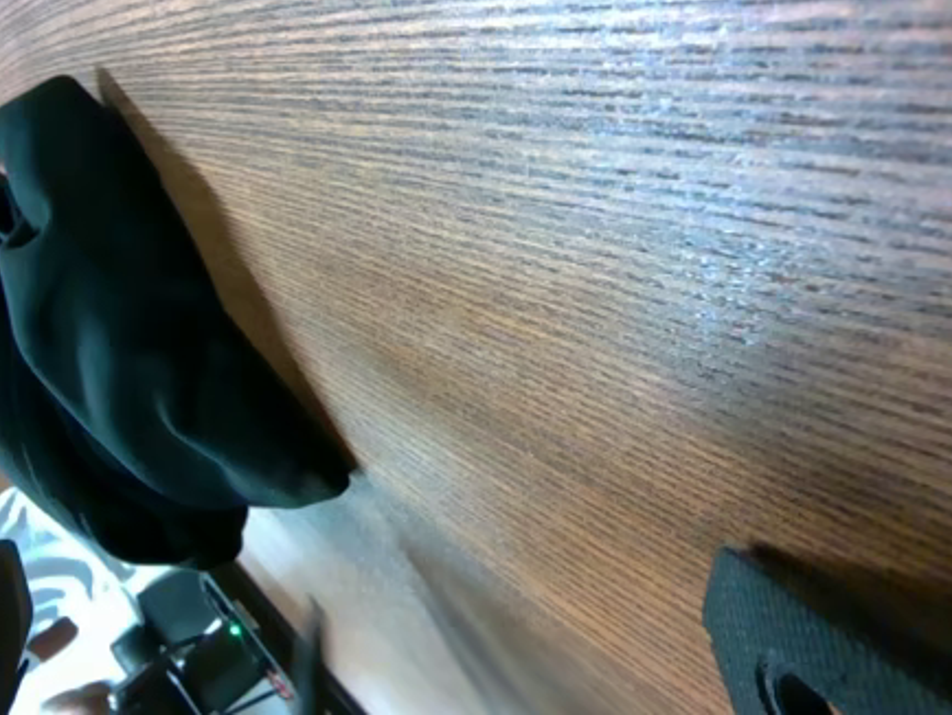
Query: Looking at the image, how far left or right of the fingertips is the garment seen at <71, 341> in inches?
Result: left: 3.5
